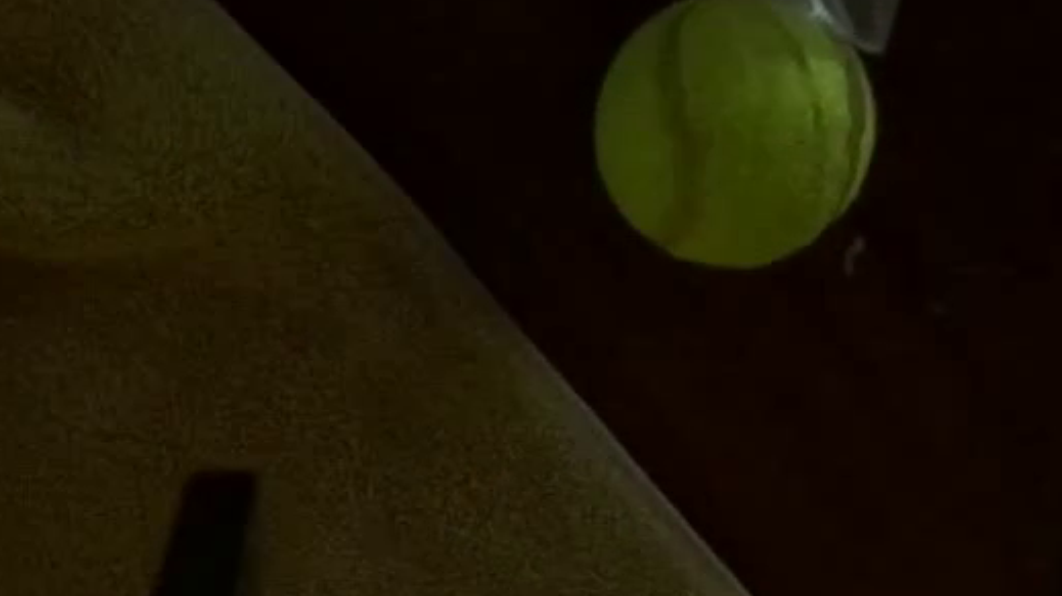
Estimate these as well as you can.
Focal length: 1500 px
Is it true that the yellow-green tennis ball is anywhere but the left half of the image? Yes
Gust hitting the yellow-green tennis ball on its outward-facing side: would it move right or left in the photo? Left
